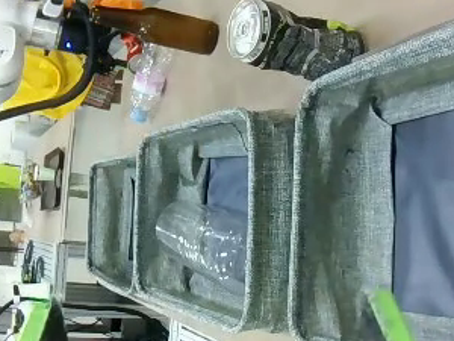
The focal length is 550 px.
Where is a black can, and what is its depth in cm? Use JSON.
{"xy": [268, 37], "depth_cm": 44.9}
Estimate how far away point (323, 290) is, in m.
0.45
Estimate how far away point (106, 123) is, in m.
2.55
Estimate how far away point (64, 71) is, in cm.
243.4
